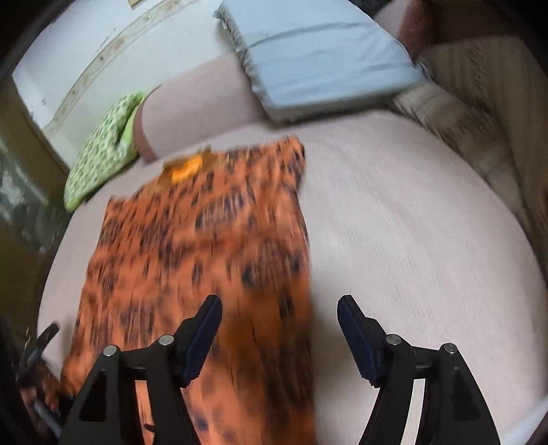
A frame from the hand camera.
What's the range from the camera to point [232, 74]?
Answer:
31.0 cm.
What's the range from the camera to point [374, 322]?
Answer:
7.9 cm.
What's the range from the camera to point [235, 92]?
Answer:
33.3 cm.
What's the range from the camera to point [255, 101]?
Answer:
34.3 cm.
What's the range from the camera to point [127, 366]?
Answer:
5.3 cm.
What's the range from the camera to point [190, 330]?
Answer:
7.7 cm.
